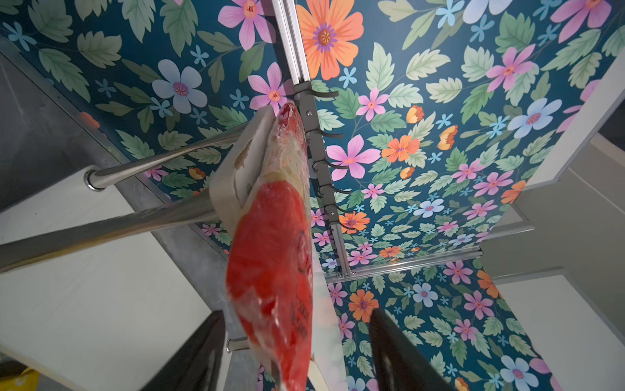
| farther item, the spot at column 389, row 329 vs the spot at column 484, row 165 | The spot at column 484, row 165. |
| the spot at column 484, row 165 / the spot at column 215, row 134 distance | 65.3 cm. |
| true distance the spot at column 389, row 329 to the spot at column 145, row 191 | 56.1 cm. |
